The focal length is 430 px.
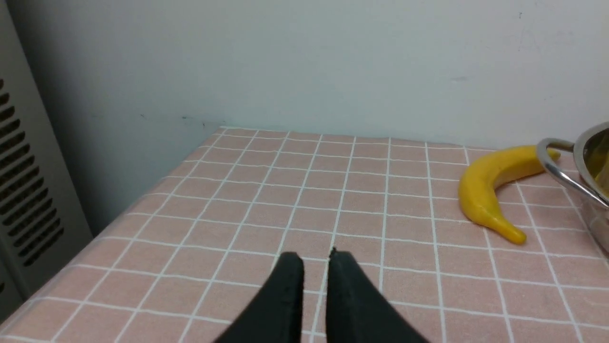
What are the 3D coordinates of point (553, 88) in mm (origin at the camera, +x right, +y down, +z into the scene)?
(282, -101, 494)

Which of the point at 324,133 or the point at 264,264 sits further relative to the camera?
the point at 324,133

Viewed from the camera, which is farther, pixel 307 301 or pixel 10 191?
pixel 10 191

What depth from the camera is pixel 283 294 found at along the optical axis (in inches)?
3.56

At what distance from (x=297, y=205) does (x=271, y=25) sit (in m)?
0.224

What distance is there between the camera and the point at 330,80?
1.764 ft

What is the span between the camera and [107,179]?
0.720 metres

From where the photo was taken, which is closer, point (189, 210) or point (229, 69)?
point (189, 210)

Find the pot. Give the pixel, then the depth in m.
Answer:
[590,157], 0.396 m

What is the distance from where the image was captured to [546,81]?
49.2 cm

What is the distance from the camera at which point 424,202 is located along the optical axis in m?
0.441

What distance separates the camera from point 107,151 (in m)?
0.686

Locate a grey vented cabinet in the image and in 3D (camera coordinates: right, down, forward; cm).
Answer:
(24,191), at (-33.4, 1.7, 51.2)

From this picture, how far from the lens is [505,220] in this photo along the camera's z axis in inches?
15.41

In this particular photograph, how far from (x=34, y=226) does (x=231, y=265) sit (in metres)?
0.316

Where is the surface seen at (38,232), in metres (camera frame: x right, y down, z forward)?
(-0.334, 0.070, 0.539)

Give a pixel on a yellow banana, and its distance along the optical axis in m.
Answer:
(495, 185), 0.439 m

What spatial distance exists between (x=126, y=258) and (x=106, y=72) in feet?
1.088

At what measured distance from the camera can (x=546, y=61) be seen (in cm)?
48.1

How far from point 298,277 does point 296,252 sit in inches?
11.30
